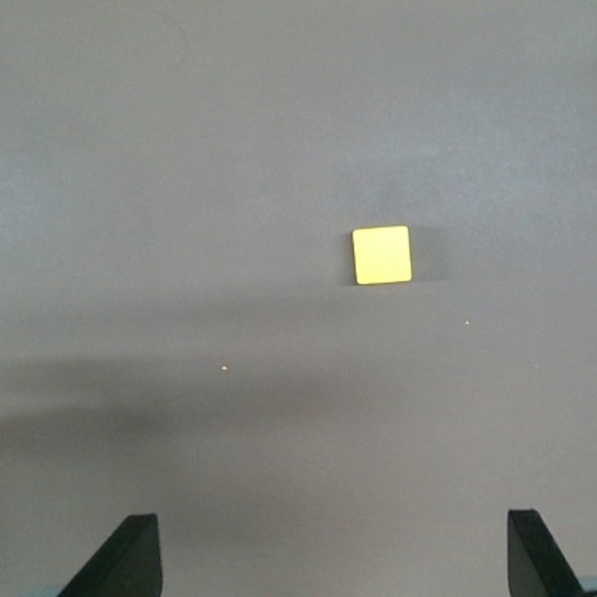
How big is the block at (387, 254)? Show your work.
Physical span ~ 4.9 cm
Edge pixels: (354, 257), (409, 253)
Span in pixels = sqrt((409 - 354)**2 + (257 - 253)**2) = 55 px
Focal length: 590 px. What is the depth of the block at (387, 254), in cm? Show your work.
Distance = focal length * physical span / span in pixels = 590 * 4.9 / 55 = 52.6 cm
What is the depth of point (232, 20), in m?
0.548
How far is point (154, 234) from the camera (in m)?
0.576
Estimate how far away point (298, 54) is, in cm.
55.0
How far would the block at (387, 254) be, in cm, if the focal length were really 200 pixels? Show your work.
Distance = focal length * physical span / span in pixels = 200 * 4.9 / 55 = 17.8 cm
